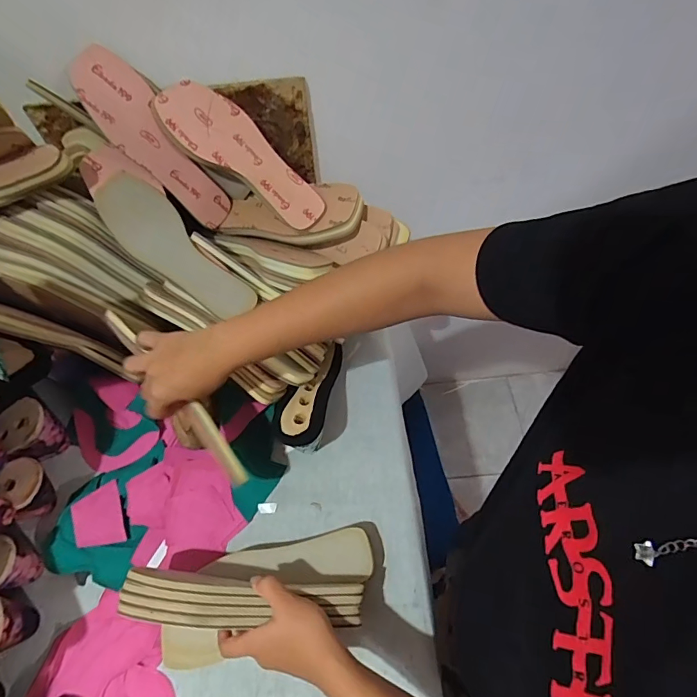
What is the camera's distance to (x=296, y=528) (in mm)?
551

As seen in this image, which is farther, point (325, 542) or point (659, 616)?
point (325, 542)

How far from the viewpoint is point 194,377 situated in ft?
1.378

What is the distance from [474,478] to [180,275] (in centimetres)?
104.5

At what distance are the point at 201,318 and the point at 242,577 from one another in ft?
1.032

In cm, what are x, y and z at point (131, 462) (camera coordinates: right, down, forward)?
(-29.3, 15.4, 59.4)

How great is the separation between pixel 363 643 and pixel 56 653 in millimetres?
347

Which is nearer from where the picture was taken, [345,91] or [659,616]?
[659,616]

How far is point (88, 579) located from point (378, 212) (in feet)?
1.964

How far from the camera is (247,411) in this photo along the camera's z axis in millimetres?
599

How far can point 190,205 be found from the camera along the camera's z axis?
61.4 centimetres

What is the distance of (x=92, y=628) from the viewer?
506 millimetres

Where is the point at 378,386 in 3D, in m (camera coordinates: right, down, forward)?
(0.043, 0.056, 0.639)

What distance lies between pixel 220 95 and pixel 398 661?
694 mm

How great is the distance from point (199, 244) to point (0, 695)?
546mm

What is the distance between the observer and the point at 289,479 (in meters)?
0.580

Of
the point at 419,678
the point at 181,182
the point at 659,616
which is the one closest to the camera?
the point at 659,616

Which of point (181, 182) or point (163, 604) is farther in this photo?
point (181, 182)

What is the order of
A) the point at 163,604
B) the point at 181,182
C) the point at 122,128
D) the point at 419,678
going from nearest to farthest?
the point at 163,604 → the point at 419,678 → the point at 122,128 → the point at 181,182

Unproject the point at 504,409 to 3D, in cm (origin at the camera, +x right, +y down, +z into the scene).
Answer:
(49.8, 19.6, 141.9)

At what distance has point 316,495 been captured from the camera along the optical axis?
0.568 meters

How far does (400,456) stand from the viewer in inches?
23.56

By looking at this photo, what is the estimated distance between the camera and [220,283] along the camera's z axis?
1.868 ft
